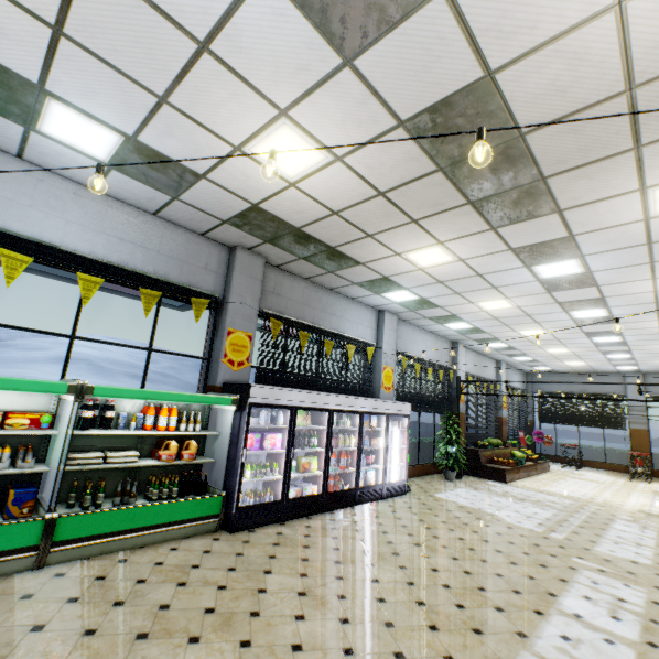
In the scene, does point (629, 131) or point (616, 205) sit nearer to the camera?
point (629, 131)

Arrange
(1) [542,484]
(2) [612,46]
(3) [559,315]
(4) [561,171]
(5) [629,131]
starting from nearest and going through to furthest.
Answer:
(2) [612,46], (5) [629,131], (4) [561,171], (3) [559,315], (1) [542,484]

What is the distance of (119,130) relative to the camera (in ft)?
13.7

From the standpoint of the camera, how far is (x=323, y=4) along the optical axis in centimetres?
267

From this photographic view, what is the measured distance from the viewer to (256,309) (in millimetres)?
7207

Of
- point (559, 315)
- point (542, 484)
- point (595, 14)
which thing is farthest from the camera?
point (542, 484)

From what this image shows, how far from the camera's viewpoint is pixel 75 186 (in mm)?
5333

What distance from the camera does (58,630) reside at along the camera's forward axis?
300 cm

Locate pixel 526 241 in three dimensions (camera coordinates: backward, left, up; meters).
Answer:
(-5.89, -3.29, 1.47)

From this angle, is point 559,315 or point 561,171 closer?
point 561,171

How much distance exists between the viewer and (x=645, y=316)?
9.13m

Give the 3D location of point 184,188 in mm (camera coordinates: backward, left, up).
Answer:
(-5251, 2148, 2084)

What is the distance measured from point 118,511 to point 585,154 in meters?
6.98

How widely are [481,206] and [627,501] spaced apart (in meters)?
11.1

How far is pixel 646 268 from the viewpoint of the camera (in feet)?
21.1

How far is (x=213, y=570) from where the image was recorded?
426cm

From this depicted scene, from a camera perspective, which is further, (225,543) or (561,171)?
(225,543)

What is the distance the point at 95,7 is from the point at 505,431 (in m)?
19.4

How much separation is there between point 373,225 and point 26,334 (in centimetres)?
8467

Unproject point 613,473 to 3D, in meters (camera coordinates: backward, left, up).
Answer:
(-17.11, -13.86, -7.02)

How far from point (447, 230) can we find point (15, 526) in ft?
22.2

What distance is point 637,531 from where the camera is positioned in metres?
7.43

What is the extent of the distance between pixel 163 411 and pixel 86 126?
3831 mm
